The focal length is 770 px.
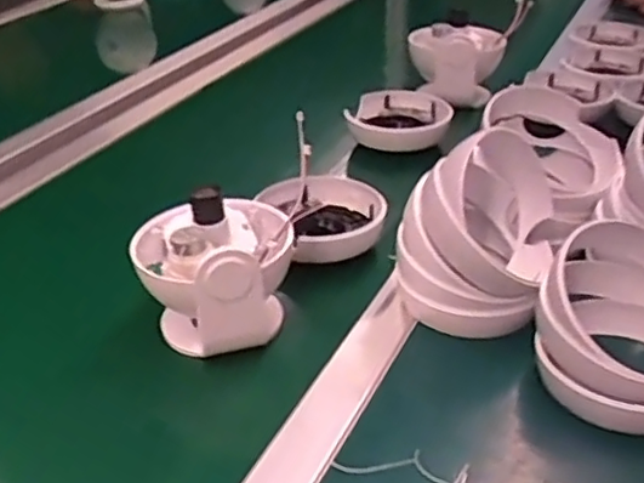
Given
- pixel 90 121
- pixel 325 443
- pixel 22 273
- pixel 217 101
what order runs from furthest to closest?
pixel 217 101 → pixel 90 121 → pixel 22 273 → pixel 325 443

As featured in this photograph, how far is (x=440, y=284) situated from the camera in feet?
1.830

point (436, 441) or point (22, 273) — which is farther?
point (22, 273)

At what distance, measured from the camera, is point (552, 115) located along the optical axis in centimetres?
71.4

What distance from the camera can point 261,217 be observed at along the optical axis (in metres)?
0.600

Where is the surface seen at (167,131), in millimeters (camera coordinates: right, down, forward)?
(-203, -144, 1019)

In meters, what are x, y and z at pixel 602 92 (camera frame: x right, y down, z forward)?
(0.356, -0.188, 0.996)

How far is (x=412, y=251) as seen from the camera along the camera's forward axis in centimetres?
57.1

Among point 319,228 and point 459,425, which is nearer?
point 459,425

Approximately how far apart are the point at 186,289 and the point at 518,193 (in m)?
0.280

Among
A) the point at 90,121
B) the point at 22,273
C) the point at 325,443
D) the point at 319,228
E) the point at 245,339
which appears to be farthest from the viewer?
the point at 90,121

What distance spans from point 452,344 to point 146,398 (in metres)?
0.467

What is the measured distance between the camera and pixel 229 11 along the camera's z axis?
2.003 metres

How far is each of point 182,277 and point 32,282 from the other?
1.321 ft

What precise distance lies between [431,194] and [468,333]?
10.8 cm

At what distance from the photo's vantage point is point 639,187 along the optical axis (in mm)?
571

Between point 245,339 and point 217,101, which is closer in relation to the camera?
point 245,339

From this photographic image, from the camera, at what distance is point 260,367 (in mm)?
595

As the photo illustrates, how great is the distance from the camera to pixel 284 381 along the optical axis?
604 mm

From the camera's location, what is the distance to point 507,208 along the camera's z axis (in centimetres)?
63.6

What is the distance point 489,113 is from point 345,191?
145 millimetres

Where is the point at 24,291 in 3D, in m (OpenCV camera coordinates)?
(-0.330, 0.056, 0.851)

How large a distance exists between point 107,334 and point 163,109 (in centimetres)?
31.8
